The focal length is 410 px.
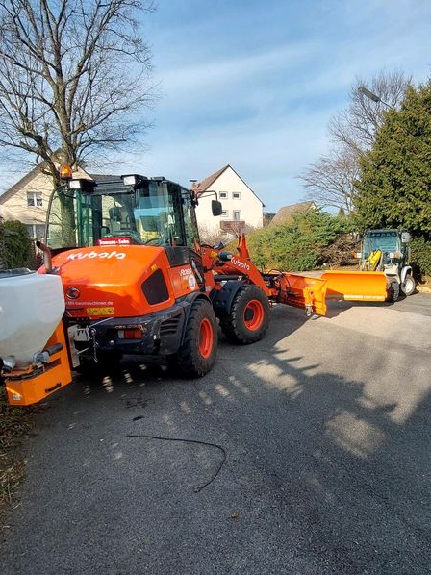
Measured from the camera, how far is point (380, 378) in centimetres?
499

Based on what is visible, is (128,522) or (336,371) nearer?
(128,522)

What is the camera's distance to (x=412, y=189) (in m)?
13.8

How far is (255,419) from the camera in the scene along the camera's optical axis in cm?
406

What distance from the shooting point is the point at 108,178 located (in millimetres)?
5668

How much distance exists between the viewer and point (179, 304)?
5077mm

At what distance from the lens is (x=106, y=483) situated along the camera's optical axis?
10.6ft

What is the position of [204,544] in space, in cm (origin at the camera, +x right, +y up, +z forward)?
(-5, -150, 245)

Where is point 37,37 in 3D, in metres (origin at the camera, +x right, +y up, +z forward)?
(-6.51, 9.33, 16.29)

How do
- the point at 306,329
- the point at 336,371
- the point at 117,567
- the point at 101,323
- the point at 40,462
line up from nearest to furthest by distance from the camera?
the point at 117,567
the point at 40,462
the point at 101,323
the point at 336,371
the point at 306,329

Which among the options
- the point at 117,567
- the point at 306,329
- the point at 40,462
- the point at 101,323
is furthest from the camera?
the point at 306,329

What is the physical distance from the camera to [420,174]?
1357cm

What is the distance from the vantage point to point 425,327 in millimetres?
7609

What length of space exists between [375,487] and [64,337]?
122 inches

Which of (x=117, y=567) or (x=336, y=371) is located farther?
(x=336, y=371)

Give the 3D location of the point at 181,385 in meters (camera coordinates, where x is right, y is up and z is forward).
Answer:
(-0.39, -1.19, 5.16)

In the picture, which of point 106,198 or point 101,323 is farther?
point 106,198

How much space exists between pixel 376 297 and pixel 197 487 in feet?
26.2

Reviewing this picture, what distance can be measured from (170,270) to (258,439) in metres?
2.31

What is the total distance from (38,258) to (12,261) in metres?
5.56

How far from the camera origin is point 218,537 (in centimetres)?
250

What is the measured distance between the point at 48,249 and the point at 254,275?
3.89m

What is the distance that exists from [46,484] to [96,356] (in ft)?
4.68
